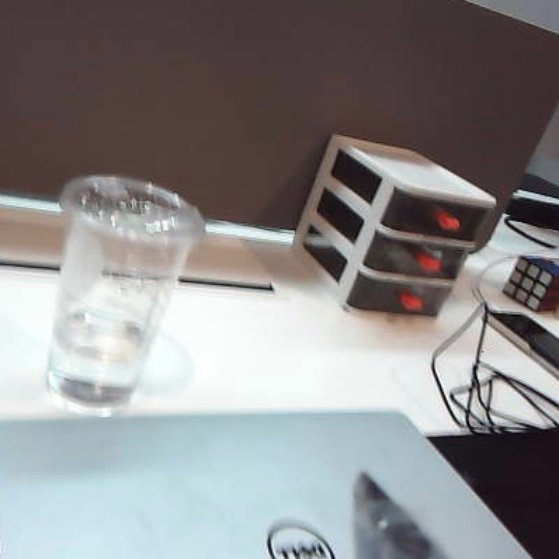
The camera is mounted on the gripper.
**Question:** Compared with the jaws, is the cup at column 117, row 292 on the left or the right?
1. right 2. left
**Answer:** 2. left

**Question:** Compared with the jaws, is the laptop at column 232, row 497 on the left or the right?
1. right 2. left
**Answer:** 1. right

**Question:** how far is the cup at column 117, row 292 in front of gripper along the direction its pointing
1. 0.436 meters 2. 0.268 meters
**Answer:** 2. 0.268 meters

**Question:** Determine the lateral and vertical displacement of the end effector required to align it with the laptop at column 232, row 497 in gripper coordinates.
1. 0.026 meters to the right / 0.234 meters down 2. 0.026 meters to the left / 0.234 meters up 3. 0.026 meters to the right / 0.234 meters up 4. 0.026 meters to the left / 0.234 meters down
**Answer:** 1. 0.026 meters to the right / 0.234 meters down

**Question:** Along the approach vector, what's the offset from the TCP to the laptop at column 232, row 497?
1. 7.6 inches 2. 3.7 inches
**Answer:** 1. 7.6 inches

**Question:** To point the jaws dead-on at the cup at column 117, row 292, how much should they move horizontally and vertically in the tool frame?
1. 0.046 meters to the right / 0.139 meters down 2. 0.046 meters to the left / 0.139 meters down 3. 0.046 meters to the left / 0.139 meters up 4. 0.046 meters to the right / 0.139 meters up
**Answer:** 2. 0.046 meters to the left / 0.139 meters down

